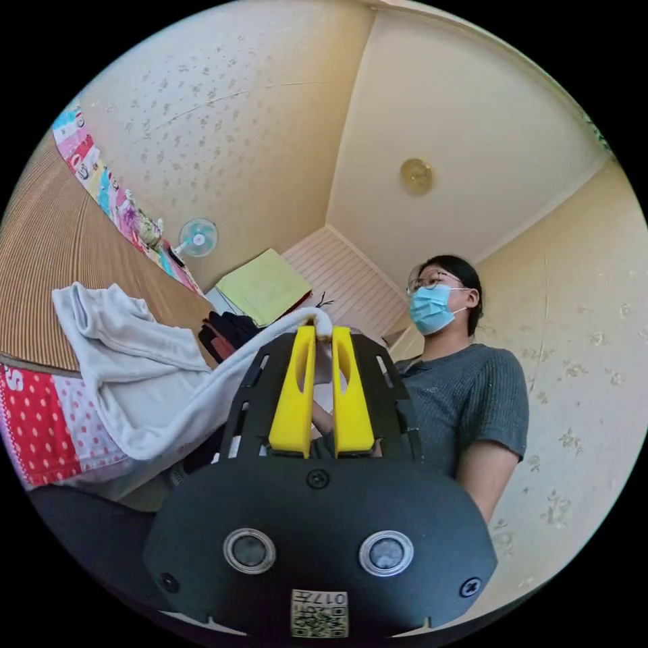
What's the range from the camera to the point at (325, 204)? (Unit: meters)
2.67 m
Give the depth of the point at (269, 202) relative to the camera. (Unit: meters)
1.91 m
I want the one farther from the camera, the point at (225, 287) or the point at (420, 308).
the point at (225, 287)
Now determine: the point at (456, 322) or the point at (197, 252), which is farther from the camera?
the point at (197, 252)
